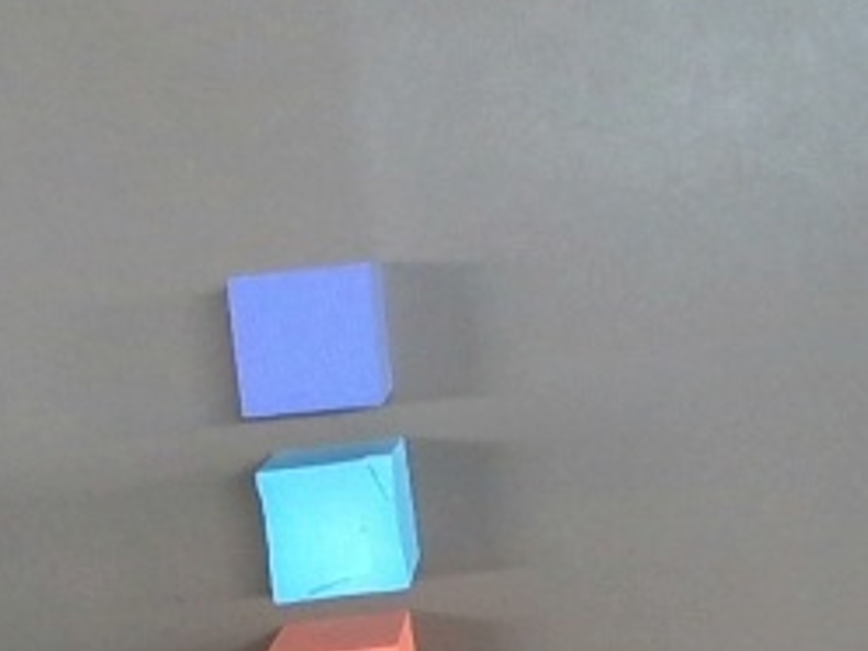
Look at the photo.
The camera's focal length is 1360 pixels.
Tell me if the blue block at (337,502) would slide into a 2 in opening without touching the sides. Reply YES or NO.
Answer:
NO
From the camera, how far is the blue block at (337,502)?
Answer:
58.3 cm
